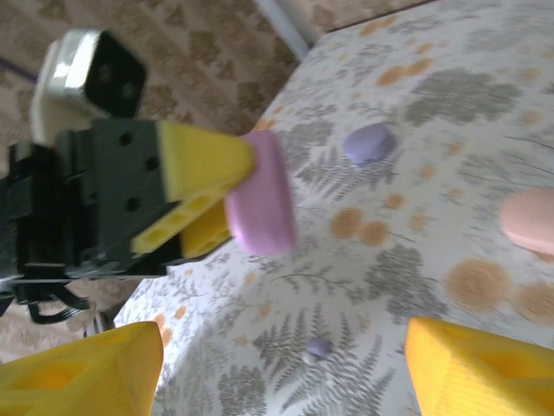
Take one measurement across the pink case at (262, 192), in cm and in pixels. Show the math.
Real size ≈ 2.8 cm
Edge pixels: (225, 198), (289, 189)
Apparent size = √((289 − 225)² + (198 − 189)²) = 65 px
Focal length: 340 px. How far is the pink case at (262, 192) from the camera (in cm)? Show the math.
Distance from the camera = focal length × real size / apparent size = 340 × 2.8 / 65 = 14.6 cm
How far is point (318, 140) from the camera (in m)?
0.499
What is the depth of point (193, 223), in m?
0.185
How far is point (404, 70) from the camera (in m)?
0.459
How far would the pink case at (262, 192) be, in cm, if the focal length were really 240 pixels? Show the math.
Distance from the camera = focal length × real size / apparent size = 240 × 2.8 / 65 = 10.3 cm
